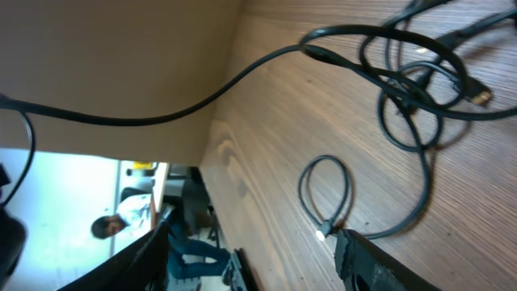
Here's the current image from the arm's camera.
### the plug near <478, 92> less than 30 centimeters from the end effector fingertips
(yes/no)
yes

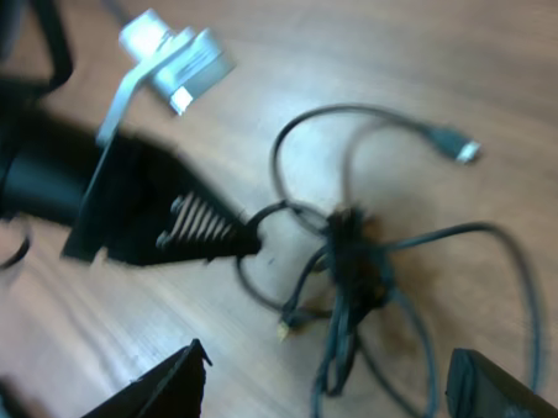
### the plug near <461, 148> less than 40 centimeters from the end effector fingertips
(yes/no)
yes

